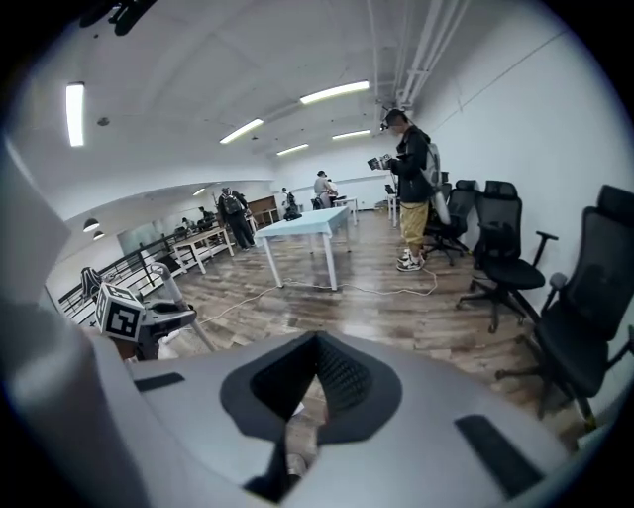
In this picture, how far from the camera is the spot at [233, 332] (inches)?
48.5 inches.
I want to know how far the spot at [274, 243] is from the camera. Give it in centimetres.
387.0 centimetres.
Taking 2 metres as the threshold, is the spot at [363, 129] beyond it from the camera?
Yes.
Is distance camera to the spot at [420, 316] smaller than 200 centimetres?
Yes.
